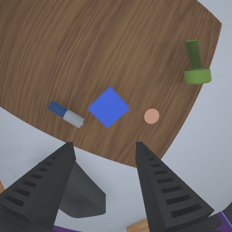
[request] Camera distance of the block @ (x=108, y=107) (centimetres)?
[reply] 11.9 centimetres
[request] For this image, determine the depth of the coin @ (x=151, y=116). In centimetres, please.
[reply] 16.1 centimetres
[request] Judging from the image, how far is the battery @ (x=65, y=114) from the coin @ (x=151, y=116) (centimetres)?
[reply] 11.3 centimetres
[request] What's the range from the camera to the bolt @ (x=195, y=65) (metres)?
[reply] 0.120 metres
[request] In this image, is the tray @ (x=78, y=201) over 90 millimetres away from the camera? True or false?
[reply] true
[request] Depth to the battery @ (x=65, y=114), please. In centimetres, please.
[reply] 14.4 centimetres
